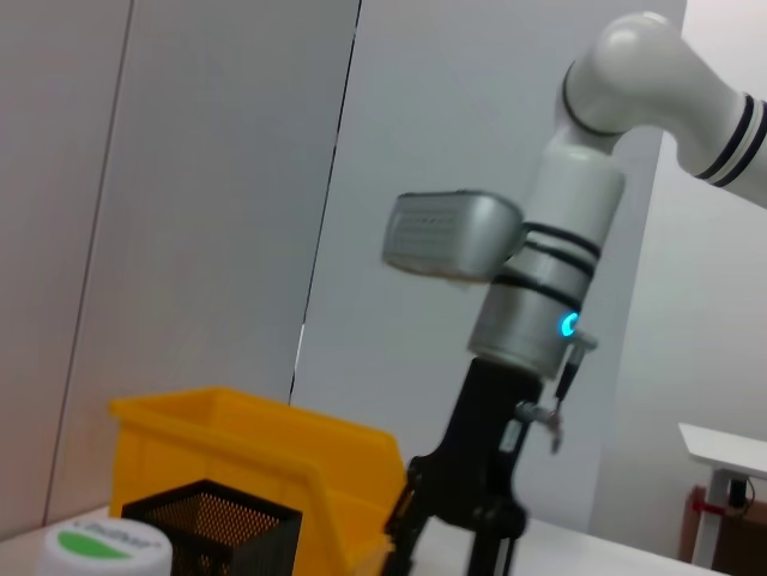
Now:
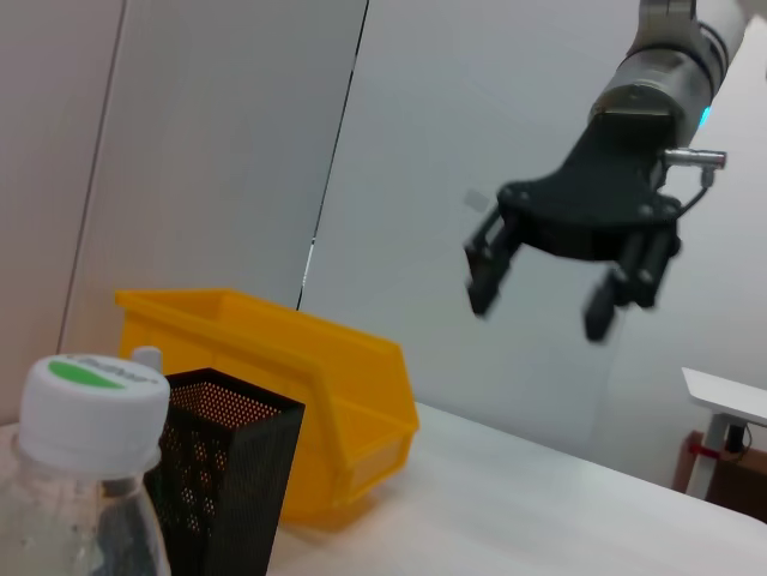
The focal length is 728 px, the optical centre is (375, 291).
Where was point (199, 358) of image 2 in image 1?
[194, 466]
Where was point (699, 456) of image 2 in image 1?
[703, 513]
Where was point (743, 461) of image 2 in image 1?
[748, 515]
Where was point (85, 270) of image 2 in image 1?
[79, 380]
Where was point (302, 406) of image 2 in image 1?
[300, 514]
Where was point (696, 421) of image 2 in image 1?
[698, 476]
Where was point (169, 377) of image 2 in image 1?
[167, 493]
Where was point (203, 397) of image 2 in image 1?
[200, 509]
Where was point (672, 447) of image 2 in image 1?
[677, 504]
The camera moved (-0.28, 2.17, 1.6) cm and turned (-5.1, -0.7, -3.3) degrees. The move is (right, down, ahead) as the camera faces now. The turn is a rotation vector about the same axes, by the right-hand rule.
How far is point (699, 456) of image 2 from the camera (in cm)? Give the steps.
Same point in image 1: (703, 513)
Lens distortion: small
Corrected for the turn = (703, 513) rotated by (5.1, 0.7, 3.3) degrees = (695, 463)
Shift in y = 463 - 456 = 7 px, too small to triangulate
Estimated depth ≈ 213.6 cm
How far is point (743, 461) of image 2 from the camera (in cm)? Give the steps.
Same point in image 1: (748, 515)
Lens distortion: small
Corrected for the turn = (748, 515) rotated by (5.1, 0.7, 3.3) degrees = (739, 468)
Shift in y = 468 - 461 = 7 px, too small to triangulate
Estimated depth ≈ 226.5 cm
